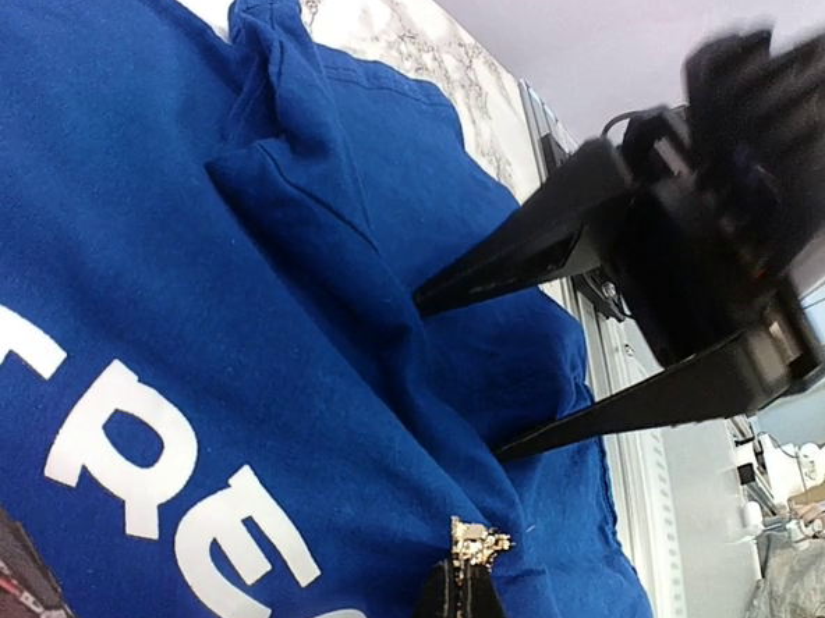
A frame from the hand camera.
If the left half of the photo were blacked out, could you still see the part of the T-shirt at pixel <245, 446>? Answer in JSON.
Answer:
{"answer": "no"}
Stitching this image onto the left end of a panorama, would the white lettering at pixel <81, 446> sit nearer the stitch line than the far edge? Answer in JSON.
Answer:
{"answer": "no"}
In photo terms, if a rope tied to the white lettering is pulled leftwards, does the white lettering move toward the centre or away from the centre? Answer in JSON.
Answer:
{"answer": "away from the centre"}
